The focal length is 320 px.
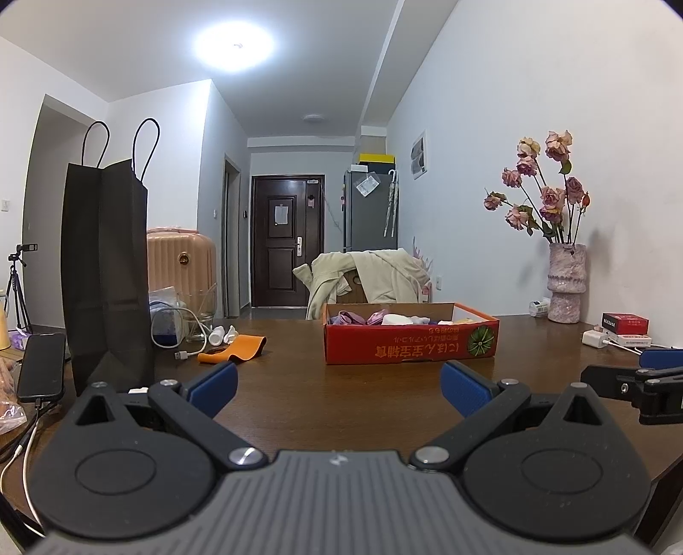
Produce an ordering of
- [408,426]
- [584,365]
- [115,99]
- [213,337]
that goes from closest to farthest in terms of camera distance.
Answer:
[408,426], [584,365], [213,337], [115,99]

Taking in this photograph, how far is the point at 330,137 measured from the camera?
4.632 meters

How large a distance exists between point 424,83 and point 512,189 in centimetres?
158.5

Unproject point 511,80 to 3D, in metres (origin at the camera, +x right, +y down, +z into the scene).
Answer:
(0.750, -0.904, 1.043)

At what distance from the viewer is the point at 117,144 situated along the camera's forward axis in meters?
2.562

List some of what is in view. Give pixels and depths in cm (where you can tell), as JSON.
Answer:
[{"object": "table", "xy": [342, 410], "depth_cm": 37.8}, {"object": "white cable", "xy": [205, 335]}]

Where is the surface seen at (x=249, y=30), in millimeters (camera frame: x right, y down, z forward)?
(-742, -2052, 1877)

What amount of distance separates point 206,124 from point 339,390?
10.485 ft

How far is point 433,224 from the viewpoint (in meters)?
2.269

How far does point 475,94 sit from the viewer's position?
1.402 metres

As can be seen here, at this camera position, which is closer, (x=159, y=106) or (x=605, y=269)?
(x=605, y=269)

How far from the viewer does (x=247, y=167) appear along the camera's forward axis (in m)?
4.746

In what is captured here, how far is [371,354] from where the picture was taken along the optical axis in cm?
54.0

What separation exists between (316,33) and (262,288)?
153.04 inches

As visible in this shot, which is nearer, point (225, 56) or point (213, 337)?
point (213, 337)

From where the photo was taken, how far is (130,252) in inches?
14.47

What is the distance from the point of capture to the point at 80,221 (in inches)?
12.60

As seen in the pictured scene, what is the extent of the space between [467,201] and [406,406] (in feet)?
5.167
